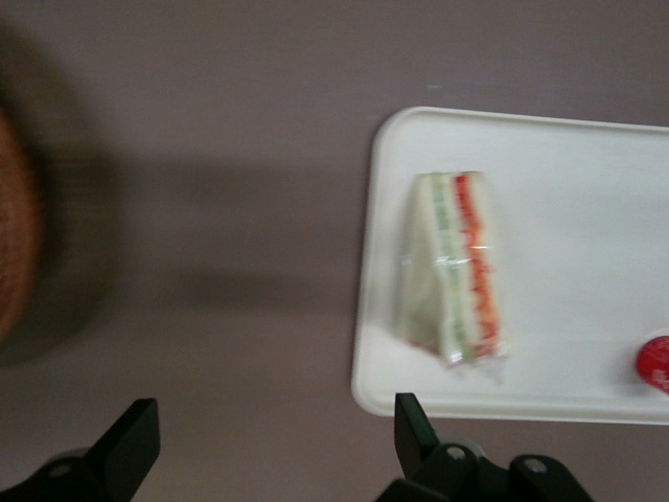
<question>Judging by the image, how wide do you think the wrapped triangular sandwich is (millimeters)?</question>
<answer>77 millimeters</answer>
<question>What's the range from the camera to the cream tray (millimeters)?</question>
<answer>327 millimeters</answer>
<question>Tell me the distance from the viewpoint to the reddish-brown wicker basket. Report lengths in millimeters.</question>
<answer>266 millimeters</answer>
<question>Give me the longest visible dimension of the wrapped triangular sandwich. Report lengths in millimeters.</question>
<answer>149 millimeters</answer>
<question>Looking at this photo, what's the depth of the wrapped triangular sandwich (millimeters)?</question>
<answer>300 millimeters</answer>
